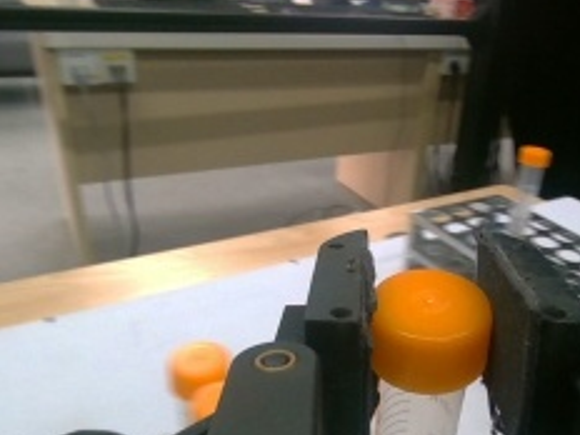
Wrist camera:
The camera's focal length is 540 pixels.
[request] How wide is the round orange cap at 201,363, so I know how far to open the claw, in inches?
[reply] 0.8
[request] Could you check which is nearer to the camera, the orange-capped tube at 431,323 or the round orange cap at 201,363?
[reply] orange-capped tube
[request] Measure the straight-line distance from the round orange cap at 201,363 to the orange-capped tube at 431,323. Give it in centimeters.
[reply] 12.1
